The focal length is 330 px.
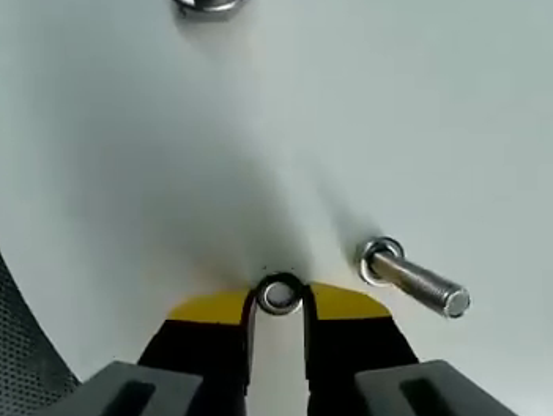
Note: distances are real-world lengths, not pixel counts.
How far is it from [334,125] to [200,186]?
0.057m

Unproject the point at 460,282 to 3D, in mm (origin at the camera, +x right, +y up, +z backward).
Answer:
(89, -40, -142)

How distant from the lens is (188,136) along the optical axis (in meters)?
0.121

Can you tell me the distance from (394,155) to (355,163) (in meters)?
0.018

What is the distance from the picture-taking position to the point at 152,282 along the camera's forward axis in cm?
12.5

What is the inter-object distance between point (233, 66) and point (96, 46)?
61 millimetres

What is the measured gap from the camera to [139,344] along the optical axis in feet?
0.418

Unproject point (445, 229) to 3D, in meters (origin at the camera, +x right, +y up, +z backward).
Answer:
(0.076, -0.013, -0.138)

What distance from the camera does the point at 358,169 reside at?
13.0 cm

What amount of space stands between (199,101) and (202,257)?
0.060m

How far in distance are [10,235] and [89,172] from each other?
0.054m

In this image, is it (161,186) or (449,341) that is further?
(449,341)

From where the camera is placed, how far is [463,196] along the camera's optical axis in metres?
0.138

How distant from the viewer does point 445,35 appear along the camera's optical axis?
5.08 inches

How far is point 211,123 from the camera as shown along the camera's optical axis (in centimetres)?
12.2

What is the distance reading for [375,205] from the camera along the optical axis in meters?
0.132

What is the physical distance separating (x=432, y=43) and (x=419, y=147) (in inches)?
1.99

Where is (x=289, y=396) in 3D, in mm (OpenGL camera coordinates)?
(6, -89, -138)

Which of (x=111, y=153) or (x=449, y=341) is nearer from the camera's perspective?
(x=111, y=153)

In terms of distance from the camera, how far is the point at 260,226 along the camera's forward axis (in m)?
0.128
